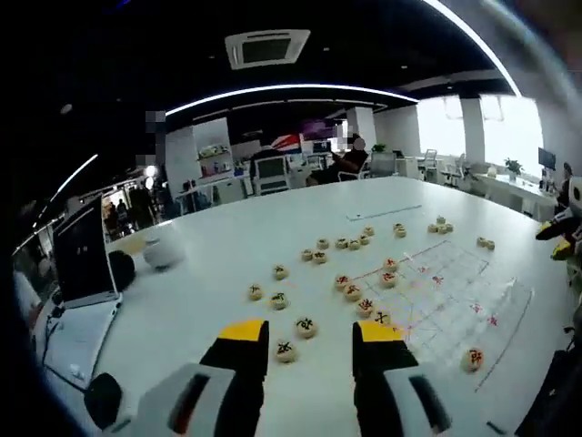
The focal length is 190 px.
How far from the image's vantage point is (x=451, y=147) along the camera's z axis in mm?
3405

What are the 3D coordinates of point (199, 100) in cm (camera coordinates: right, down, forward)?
(-206.9, -264.9, 263.0)

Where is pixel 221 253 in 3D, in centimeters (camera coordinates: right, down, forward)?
(-20.4, 4.3, 43.6)

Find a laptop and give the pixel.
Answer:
(83, 264)

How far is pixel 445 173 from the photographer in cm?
322.2

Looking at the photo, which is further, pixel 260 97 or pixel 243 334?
pixel 260 97

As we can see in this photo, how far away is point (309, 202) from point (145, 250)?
1.946 ft

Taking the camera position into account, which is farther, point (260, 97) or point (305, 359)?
point (260, 97)

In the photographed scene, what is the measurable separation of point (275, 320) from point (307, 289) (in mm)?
72

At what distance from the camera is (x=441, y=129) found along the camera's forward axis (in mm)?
3479

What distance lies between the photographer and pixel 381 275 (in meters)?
0.274

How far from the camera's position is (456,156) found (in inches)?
130.83

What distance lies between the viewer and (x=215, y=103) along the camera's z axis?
337.9 centimetres

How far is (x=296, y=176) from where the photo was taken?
9.581 ft

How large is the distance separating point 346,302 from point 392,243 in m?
0.197

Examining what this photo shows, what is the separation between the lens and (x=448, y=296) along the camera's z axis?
0.212 m

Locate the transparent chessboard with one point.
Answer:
[455, 291]

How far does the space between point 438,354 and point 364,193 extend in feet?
2.404

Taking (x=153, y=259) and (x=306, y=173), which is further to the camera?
(x=306, y=173)
